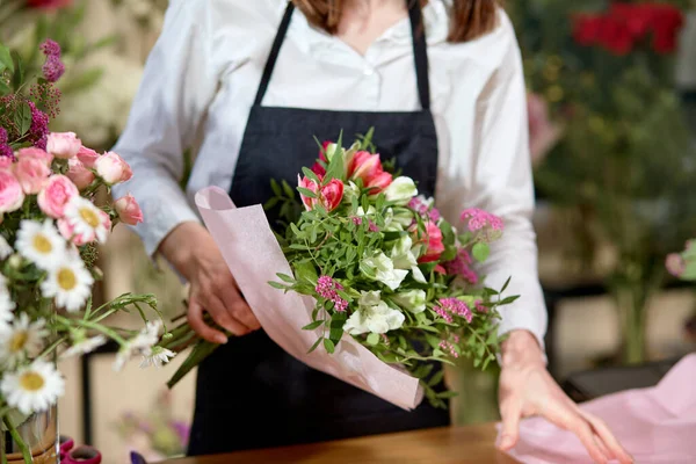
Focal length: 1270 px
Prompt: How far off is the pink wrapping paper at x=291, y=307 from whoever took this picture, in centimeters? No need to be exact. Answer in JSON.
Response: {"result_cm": 151}

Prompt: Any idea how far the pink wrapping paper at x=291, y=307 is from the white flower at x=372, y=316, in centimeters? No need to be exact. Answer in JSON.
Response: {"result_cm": 10}

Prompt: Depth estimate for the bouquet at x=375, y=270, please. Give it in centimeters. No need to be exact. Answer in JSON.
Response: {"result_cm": 148}

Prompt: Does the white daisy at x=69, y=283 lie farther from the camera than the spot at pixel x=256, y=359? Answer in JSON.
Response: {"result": false}

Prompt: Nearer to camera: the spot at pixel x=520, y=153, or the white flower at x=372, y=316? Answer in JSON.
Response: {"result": "white flower at x=372, y=316"}

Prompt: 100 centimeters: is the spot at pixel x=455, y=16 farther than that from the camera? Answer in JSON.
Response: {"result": true}

